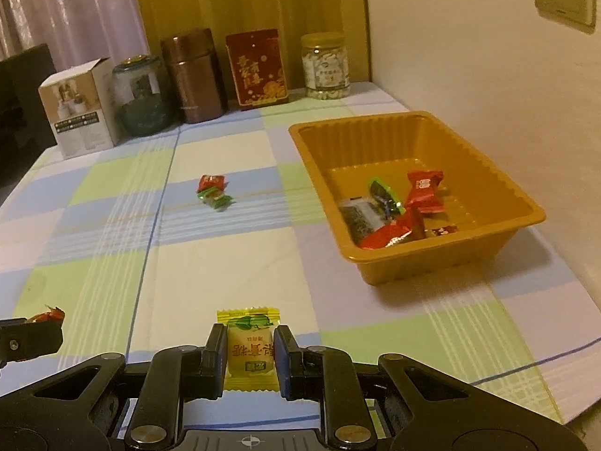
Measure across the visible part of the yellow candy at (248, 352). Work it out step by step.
Physical size ≈ 3.4 cm
Opposite edges: (248, 308), (249, 392)
Size in the image = √((249 − 248)² + (392 − 308)²) = 84 px
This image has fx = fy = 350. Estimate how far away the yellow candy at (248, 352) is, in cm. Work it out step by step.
Distance = focal length × physical size ÷ size in the image = 350 × 3.4 ÷ 84 = 14.2 cm
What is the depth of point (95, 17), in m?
1.235
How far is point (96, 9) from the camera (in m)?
1.211
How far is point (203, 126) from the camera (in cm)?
67.4
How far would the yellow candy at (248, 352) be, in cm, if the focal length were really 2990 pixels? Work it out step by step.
Distance = focal length × physical size ÷ size in the image = 2990 × 3.4 ÷ 84 = 121.0 cm
